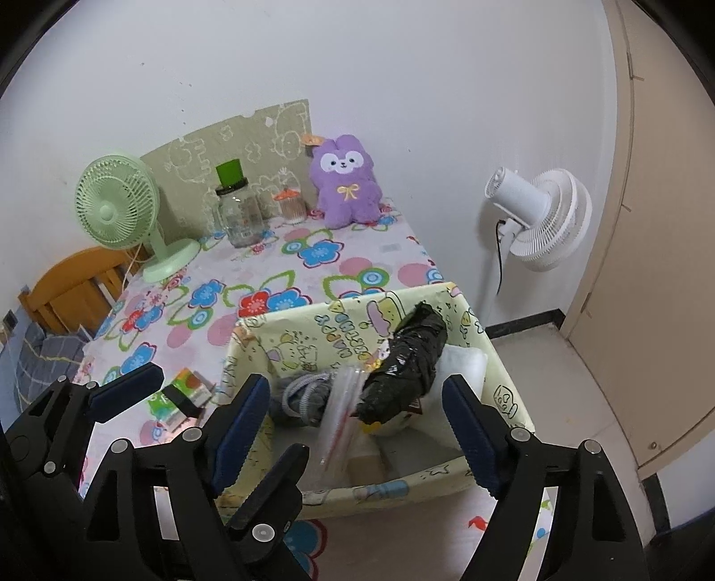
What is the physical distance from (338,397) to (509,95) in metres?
0.82

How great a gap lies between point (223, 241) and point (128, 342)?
1.099 ft

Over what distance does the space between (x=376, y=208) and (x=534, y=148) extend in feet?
1.85

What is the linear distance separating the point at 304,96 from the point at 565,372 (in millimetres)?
1410

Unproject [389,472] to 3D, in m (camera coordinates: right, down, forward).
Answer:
(0.029, 0.137, 0.197)

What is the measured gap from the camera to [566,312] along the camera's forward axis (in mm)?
1060

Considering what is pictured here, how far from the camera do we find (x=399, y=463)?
20.2 cm

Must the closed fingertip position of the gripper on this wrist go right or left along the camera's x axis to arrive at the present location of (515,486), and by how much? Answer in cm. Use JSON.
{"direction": "right", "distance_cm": 4.0}

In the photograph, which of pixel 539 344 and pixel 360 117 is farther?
pixel 539 344

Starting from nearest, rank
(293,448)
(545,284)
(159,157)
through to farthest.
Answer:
(293,448) → (159,157) → (545,284)

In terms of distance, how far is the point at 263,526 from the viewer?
2.44 inches

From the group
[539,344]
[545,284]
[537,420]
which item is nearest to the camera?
[537,420]

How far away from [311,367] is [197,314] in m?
0.26

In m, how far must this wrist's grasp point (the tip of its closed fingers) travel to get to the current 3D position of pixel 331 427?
0.08

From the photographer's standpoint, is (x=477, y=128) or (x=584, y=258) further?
(x=584, y=258)

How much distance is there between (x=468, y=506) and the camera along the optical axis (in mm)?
168

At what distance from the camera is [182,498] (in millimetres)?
47

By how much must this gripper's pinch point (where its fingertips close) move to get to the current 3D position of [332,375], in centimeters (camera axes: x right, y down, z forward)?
(-2.2, 2.5, 11.3)

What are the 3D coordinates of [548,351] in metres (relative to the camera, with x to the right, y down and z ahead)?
(0.924, 0.213, 1.066)

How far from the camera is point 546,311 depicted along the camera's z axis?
1.12 m

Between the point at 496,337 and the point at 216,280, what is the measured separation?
1177 mm

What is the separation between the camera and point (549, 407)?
86.5cm

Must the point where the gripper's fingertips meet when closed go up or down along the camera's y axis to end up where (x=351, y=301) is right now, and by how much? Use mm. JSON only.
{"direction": "up", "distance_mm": 40}

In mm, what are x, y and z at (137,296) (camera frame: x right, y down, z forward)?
(-494, -22, 481)

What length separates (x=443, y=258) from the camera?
2.682 ft

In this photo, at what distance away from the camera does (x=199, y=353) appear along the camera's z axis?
13.18 inches

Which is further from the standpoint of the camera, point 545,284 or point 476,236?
point 545,284
